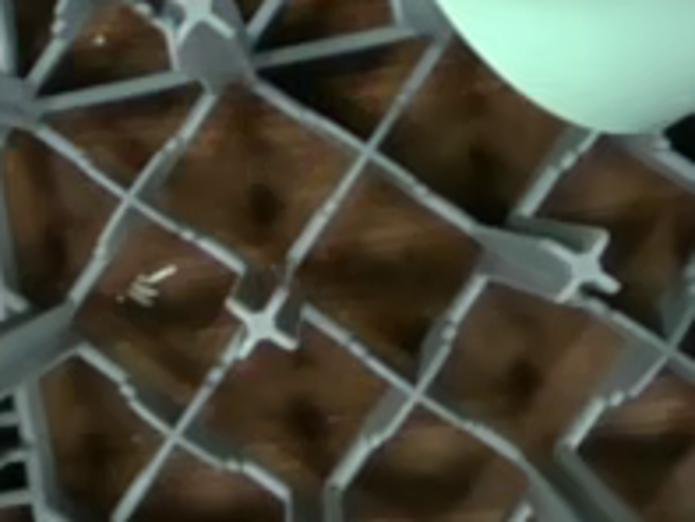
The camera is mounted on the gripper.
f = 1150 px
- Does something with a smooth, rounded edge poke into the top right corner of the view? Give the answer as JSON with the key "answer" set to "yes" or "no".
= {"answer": "yes"}
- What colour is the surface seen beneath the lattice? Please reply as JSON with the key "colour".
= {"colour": "brown"}
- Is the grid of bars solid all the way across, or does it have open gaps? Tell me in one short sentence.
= The grid has open gaps between its bars.
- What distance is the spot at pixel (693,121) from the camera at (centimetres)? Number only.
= 27.2
